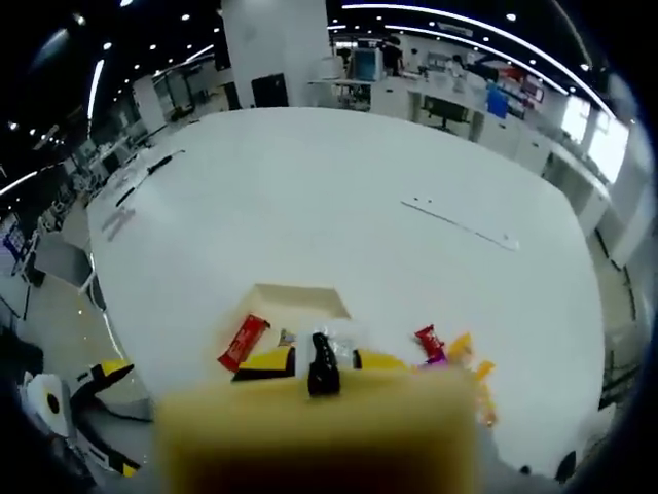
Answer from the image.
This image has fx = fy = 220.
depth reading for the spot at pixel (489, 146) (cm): 144.1
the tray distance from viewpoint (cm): 28.4
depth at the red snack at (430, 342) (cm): 23.9
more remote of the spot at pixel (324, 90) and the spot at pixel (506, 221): spot at pixel (324, 90)
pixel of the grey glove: Not in the image.
